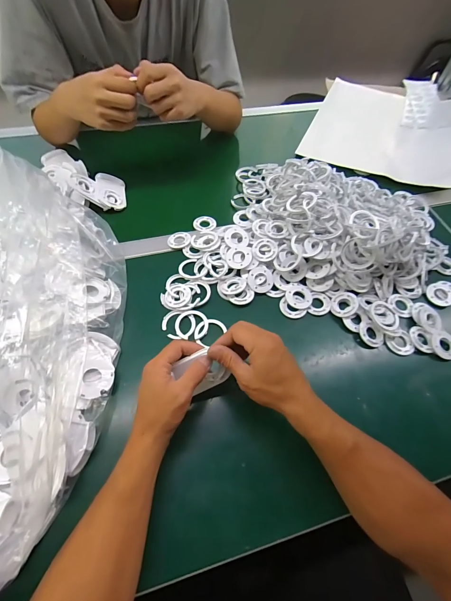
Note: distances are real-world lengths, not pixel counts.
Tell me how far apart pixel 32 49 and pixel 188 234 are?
1.489 feet

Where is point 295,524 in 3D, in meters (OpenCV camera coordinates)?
(0.080, 0.256, 0.331)

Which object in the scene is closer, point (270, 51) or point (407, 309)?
point (407, 309)

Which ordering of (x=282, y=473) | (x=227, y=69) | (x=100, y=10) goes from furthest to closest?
(x=227, y=69)
(x=100, y=10)
(x=282, y=473)

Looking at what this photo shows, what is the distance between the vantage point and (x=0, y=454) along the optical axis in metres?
0.329

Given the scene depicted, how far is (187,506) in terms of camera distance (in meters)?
0.336

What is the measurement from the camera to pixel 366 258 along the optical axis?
1.534 feet

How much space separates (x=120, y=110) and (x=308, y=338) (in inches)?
18.98

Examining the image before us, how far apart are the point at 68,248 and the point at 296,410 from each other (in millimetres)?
362

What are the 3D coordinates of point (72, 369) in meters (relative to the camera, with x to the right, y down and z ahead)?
(-0.189, 0.085, 0.358)

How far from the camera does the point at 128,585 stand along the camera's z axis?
0.277 meters

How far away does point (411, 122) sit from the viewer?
0.814 meters

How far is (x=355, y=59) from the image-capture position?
1.781m

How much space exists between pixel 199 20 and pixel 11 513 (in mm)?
848

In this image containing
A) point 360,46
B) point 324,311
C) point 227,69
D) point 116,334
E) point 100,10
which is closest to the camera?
point 116,334

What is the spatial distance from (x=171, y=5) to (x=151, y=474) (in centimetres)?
80.0

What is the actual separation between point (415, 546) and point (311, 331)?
0.271 m

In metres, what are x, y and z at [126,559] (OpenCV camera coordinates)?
(-0.095, 0.248, 0.277)

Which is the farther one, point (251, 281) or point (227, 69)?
point (227, 69)

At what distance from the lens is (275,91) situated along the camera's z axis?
204.4 cm

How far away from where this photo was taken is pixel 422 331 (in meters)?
0.467

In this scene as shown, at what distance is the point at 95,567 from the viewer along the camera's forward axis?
10.35 inches

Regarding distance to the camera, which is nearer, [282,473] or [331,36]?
[282,473]
